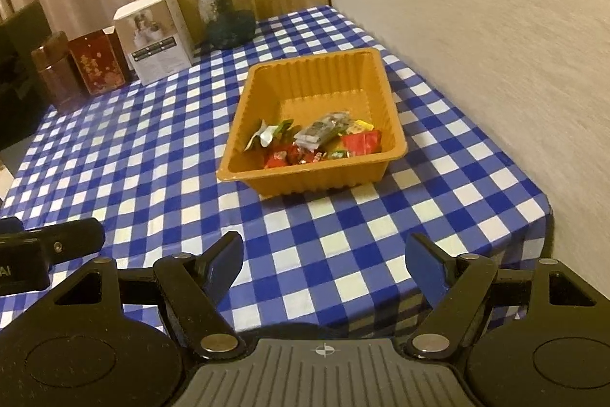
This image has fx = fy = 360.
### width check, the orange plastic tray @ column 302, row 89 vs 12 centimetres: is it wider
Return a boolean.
True

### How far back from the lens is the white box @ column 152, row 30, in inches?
27.8 inches or so.

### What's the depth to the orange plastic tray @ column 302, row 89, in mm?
About 601 millimetres from the camera.

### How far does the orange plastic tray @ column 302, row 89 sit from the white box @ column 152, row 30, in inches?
Approximately 15.6 inches.

